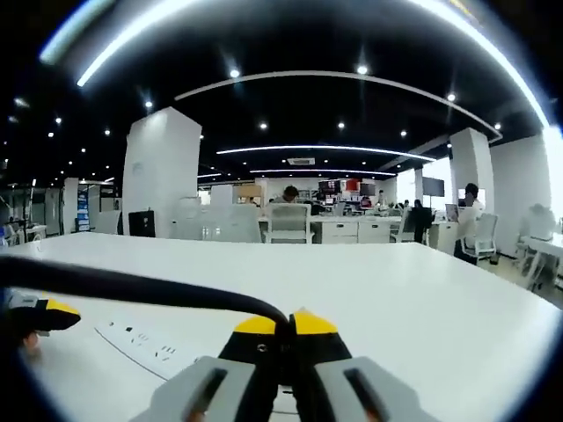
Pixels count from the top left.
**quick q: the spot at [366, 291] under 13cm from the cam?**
no

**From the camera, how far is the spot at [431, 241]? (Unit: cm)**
approximately 194.6cm

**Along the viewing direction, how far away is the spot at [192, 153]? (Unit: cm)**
approximately 285.0cm

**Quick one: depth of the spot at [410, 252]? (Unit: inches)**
approximately 21.1in

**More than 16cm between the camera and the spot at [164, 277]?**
yes

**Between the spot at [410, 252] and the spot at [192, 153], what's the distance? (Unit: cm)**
approximately 338.0cm

